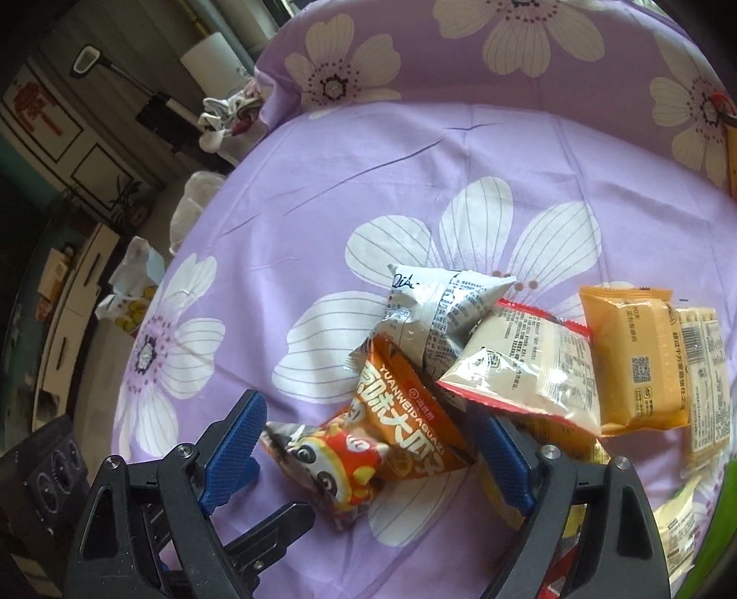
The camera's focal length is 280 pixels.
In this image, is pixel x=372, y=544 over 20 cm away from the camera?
No
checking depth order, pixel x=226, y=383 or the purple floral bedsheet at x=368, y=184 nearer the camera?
pixel x=226, y=383
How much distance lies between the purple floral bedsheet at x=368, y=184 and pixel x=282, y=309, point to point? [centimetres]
13.5
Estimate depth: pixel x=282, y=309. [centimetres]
21.1
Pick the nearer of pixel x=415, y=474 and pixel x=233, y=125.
pixel x=415, y=474
